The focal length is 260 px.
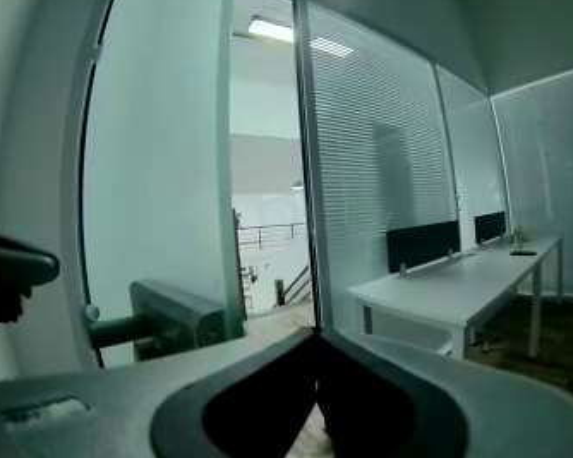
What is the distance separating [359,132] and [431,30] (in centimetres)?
151.8

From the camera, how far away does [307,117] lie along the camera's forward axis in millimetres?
1092

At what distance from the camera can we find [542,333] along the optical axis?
1.392 metres

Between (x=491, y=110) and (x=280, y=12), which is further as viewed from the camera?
(x=491, y=110)

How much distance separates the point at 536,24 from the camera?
4.554ft

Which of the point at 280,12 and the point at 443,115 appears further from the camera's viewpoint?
the point at 443,115

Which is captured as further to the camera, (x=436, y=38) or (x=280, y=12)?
(x=436, y=38)

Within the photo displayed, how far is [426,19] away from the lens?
63.12 inches

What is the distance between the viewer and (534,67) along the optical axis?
5.146ft

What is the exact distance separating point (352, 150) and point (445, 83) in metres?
1.320

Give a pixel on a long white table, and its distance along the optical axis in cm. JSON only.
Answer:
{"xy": [455, 283], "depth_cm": 100.6}

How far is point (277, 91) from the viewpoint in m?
1.232

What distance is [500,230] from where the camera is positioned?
1.983 m

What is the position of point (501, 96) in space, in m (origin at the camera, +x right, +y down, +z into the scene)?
(2.337, -1.403, 2.015)

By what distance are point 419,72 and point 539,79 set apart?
1.573 meters

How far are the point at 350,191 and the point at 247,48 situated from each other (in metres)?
0.930

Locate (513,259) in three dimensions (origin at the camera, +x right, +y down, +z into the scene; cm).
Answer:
(128.7, 21.8, 116.2)

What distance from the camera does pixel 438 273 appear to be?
4.000ft
